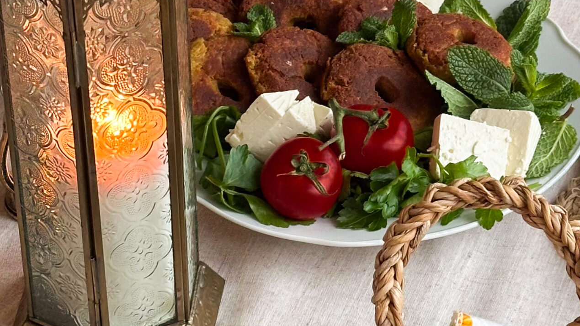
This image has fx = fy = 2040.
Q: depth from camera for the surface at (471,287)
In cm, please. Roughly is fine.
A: 123
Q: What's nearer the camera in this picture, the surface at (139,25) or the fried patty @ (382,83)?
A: surface at (139,25)
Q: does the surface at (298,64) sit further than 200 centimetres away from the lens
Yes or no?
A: no
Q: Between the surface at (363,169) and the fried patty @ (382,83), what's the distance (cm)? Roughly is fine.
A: 7
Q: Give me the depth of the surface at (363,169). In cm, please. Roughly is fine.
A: 123
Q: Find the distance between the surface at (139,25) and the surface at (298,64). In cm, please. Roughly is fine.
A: 22
